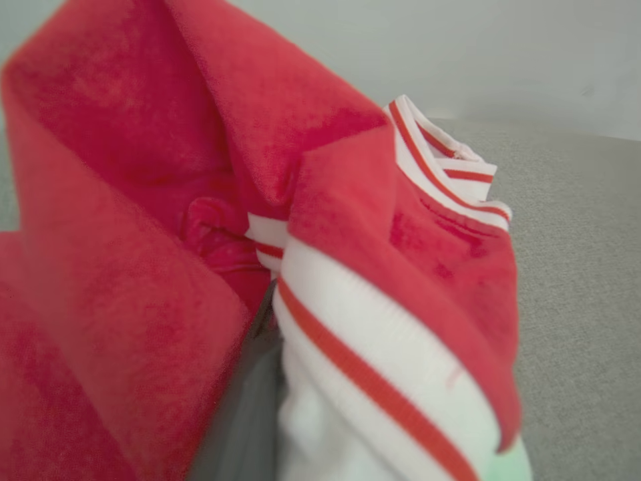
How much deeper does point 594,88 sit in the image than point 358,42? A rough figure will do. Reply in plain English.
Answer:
Taking point 358,42 as the reference, point 594,88 is farther away by 5 inches.
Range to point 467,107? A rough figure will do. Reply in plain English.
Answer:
Looking through the camera, point 467,107 is about 21 inches away.
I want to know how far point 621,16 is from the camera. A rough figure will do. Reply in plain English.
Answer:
As far as I can tell, point 621,16 is 17 inches from the camera.
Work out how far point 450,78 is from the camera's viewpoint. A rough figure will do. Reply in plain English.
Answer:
The depth of point 450,78 is 19 inches.
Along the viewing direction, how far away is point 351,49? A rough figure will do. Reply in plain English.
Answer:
Point 351,49 is at a depth of 16 inches.
